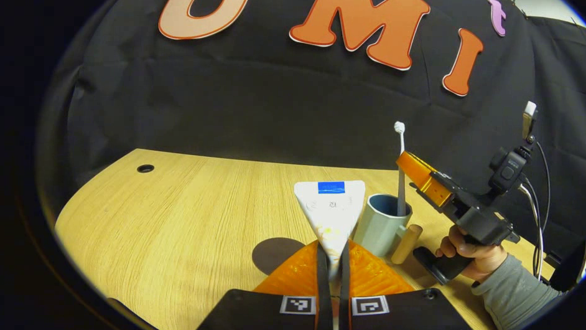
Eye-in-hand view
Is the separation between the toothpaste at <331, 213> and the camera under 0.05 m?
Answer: no
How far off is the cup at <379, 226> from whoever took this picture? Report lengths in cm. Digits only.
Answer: 26.7
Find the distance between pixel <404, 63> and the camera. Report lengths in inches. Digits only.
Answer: 17.6
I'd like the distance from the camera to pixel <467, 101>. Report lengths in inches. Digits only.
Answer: 19.3
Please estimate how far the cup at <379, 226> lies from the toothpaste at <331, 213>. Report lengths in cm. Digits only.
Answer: 19.0
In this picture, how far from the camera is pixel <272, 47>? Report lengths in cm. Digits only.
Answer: 41.6
